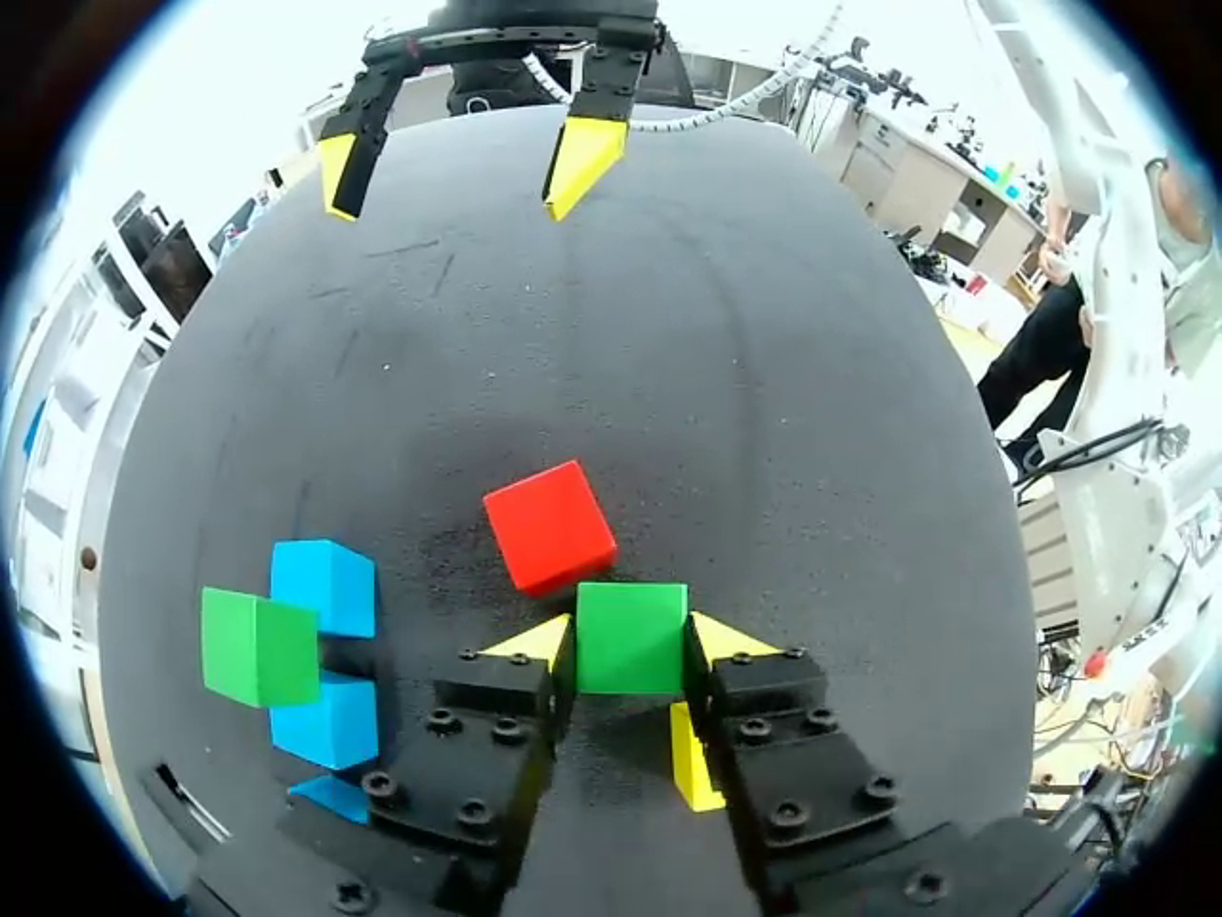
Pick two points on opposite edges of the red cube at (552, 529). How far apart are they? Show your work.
Physical size ≈ 3.1 cm
Edge pixels: (501, 551), (599, 510)
Apparent size = √((599 - 501)² + (551 - 510)²) = 106 px
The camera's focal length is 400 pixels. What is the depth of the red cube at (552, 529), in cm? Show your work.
Distance from the camera = focal length · physical size / apparent size = 400 · 3.1 / 106 = 11.7 cm
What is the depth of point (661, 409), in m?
0.165
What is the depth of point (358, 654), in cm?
11.3
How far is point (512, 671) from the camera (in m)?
0.072
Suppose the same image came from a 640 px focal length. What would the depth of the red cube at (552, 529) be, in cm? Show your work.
Distance from the camera = focal length · physical size / apparent size = 640 · 3.1 / 106 = 18.7 cm
